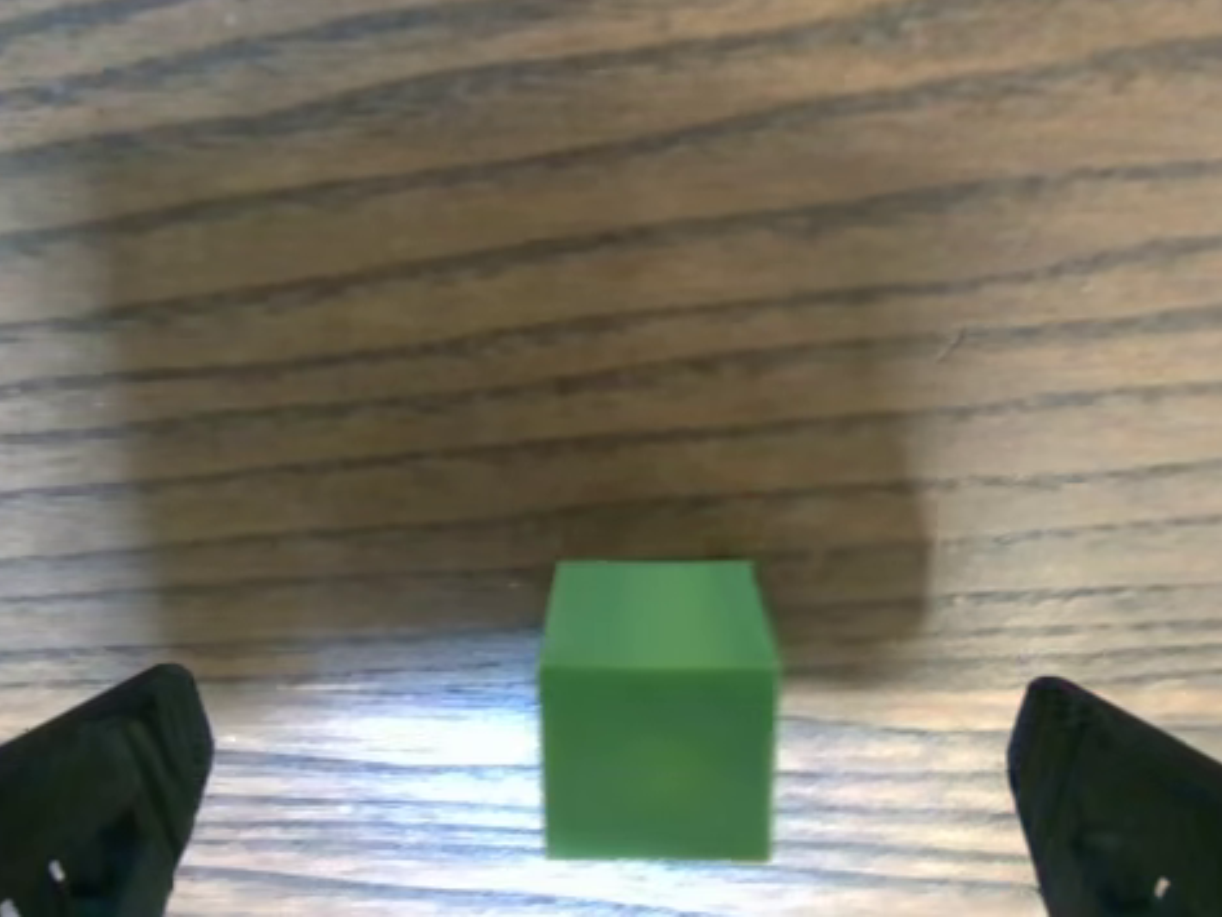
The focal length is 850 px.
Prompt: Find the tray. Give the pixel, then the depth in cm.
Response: I can't tell, because I don't see any tray.

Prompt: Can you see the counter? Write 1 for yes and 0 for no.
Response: 1

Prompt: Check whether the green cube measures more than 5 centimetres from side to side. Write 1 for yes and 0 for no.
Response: 0

